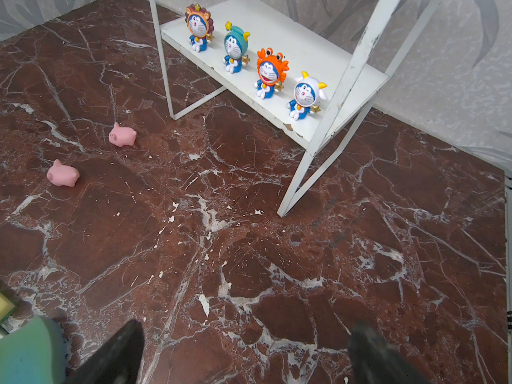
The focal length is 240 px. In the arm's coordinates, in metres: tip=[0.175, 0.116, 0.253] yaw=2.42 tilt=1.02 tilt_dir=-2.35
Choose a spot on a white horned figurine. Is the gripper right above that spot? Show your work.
White horned figurine: at (305, 94)
Where the gripper would land: (223, 346)
Offset right in the image ≈ 0.075 m
Offset up in the image ≈ 0.215 m
Image right, in the arm's axes = (cos(yaw), sin(yaw)) = (cos(2.42), sin(2.42)) = (-0.751, 0.661)
Image up, in the arm's axes = (-sin(yaw), cos(yaw)) = (-0.661, -0.751)
Move = offset right × image right + offset up × image up = 0.075 × (-0.751, 0.661) + 0.215 × (-0.661, -0.751) = (-0.198, -0.112) m
New position = tip + move = (0.175, 0.116) + (-0.198, -0.112) = (-0.023, 0.004) m
Length of the move = √((-0.198)² + (-0.112)²) = 0.227 m
Lined up (within 0.02 m)? 0.227 ≥ 0.02, so no
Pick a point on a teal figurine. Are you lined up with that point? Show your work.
Teal figurine: at (235, 46)
Where the gripper would land: (223, 346)
Offset right in the image ≈ -0.002 m
Offset up in the image ≈ 0.289 m
Image right, in the arm's axes = (cos(yaw), sin(yaw)) = (cos(2.42), sin(2.42)) = (-0.751, 0.661)
Image up, in the arm's axes = (-sin(yaw), cos(yaw)) = (-0.661, -0.751)
Move = offset right × image right + offset up × image up = -0.002 × (-0.751, 0.661) + 0.289 × (-0.661, -0.751) = (-0.190, -0.218) m
New position = tip + move = (0.175, 0.116) + (-0.190, -0.218) = (-0.015, -0.102) m
Length of the move = √((-0.190)² + (-0.218)²) = 0.289 m
Lined up (within 0.02 m)? 0.289 ≥ 0.02, so no
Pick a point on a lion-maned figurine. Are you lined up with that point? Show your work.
Lion-maned figurine: at (197, 27)
Where the gripper would land: (223, 346)
Offset right in the image ≈ -0.051 m
Offset up in the image ≈ 0.327 m
Image right, in the arm's axes = (cos(yaw), sin(yaw)) = (cos(2.42), sin(2.42)) = (-0.751, 0.661)
Image up, in the arm's axes = (-sin(yaw), cos(yaw)) = (-0.661, -0.751)
Move = offset right × image right + offset up × image up = -0.051 × (-0.751, 0.661) + 0.327 × (-0.661, -0.751) = (-0.178, -0.279) m
New position = tip + move = (0.175, 0.116) + (-0.178, -0.279) = (-0.003, -0.163) m
Length of the move = √((-0.178)² + (-0.279)²) = 0.331 m
Lined up (within 0.02 m)? 0.331 ≥ 0.02, so no
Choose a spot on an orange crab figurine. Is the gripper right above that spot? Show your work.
Orange crab figurine: at (268, 73)
Where the gripper would land: (223, 346)
Offset right in the image ≈ 0.037 m
Offset up in the image ≈ 0.246 m
Image right, in the arm's axes = (cos(yaw), sin(yaw)) = (cos(2.42), sin(2.42)) = (-0.751, 0.661)
Image up, in the arm's axes = (-sin(yaw), cos(yaw)) = (-0.661, -0.751)
Move = offset right × image right + offset up × image up = 0.037 × (-0.751, 0.661) + 0.246 × (-0.661, -0.751) = (-0.190, -0.160) m
New position = tip + move = (0.175, 0.116) + (-0.190, -0.160) = (-0.015, -0.044) m
Length of the move = √((-0.190)² + (-0.160)²) = 0.248 m
Lined up (within 0.02 m)? 0.248 ≥ 0.02, so no
